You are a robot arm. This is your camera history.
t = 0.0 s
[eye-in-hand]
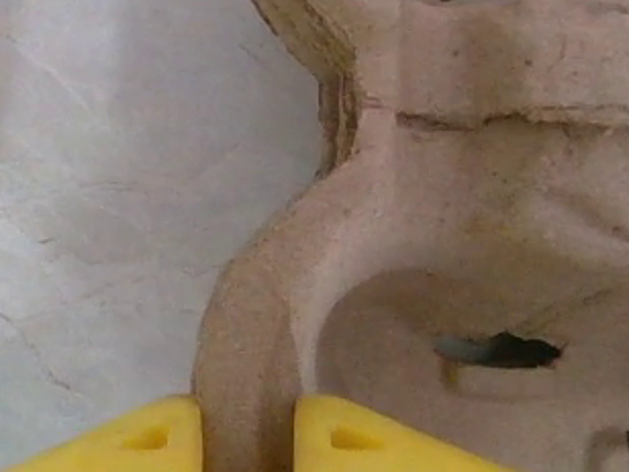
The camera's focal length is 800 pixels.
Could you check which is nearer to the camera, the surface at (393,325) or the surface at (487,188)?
the surface at (487,188)

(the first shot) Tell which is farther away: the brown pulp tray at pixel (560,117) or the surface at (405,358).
The surface at (405,358).

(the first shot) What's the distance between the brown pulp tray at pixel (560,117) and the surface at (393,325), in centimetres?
It comes to 4.3 cm.

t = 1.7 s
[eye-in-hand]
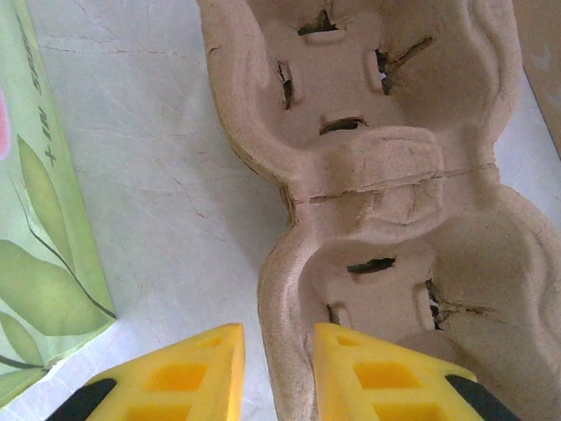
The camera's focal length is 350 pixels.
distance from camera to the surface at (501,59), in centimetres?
11.0 cm.

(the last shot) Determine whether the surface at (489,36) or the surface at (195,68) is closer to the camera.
The nearer one is the surface at (489,36).

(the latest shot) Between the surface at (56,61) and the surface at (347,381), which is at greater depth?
The surface at (56,61) is further away.

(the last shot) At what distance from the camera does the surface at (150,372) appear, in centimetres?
The camera is 6.6 cm from the surface at (150,372).

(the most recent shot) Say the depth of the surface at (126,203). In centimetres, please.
I'd estimate 16.0 cm.

